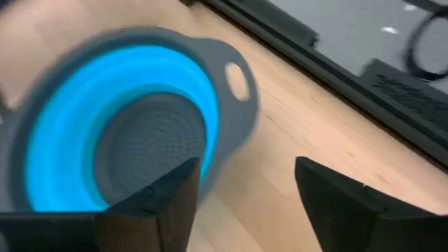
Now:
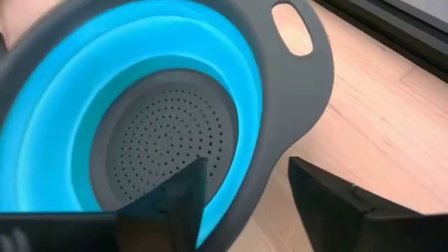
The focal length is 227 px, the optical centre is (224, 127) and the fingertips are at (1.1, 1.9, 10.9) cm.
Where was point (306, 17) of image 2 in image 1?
[244, 71]
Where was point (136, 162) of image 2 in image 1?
[131, 164]
